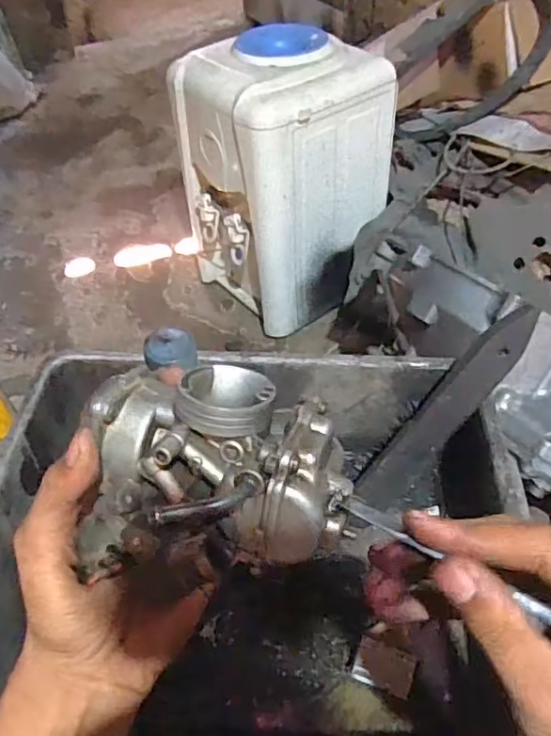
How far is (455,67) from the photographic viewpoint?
3.916 feet

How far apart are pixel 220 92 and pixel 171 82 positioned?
0.15 meters

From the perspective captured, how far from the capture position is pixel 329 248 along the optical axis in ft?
3.74

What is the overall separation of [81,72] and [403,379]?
86.39 inches

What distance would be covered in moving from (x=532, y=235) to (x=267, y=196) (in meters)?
0.47

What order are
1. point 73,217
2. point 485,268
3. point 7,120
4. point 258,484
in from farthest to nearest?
1. point 7,120
2. point 73,217
3. point 485,268
4. point 258,484

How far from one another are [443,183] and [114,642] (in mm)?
1011

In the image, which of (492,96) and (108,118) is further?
(108,118)

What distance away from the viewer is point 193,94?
0.98 metres

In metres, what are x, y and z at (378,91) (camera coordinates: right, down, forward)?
(0.172, -0.462, 0.979)

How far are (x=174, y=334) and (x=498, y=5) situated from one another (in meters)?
1.09

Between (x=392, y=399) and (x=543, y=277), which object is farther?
(x=543, y=277)

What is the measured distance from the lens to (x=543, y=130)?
1.00 metres

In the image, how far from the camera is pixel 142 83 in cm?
211.9

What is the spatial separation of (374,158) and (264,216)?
0.818 feet

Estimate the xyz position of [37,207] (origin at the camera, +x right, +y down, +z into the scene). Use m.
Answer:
(-0.658, -0.443, 1.614)

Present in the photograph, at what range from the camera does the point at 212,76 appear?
0.94m

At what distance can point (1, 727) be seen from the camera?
0.829ft

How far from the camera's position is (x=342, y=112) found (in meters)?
0.96

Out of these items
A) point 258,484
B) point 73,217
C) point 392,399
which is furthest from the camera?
point 73,217

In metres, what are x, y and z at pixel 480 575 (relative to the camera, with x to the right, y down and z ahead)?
(0.070, 0.071, 0.200)

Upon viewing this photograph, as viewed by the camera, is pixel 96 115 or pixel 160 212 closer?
pixel 160 212

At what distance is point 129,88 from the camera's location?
2.10m
